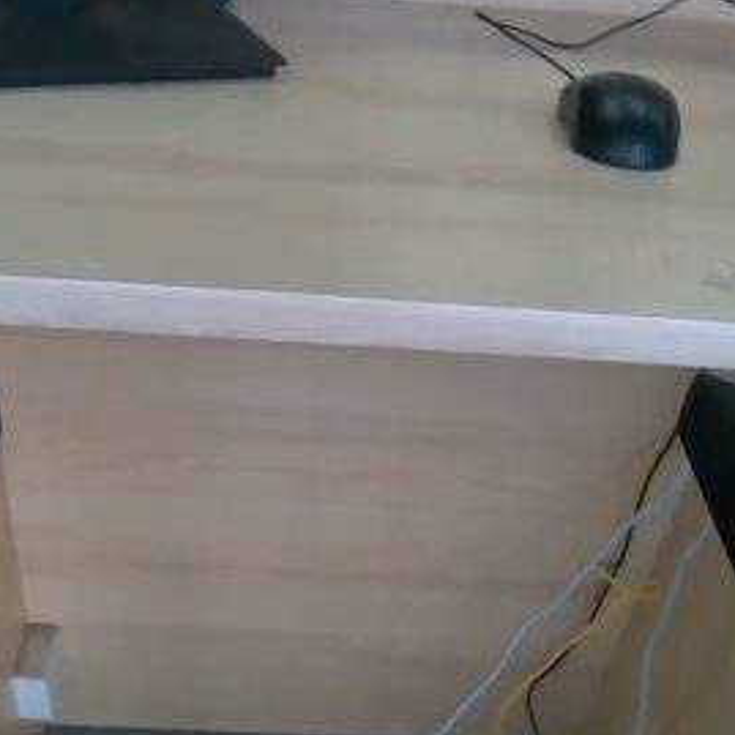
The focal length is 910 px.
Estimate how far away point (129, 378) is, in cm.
89.9
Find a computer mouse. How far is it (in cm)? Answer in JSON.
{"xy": [618, 116], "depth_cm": 43.4}
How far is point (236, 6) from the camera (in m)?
0.645
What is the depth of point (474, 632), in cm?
113.2
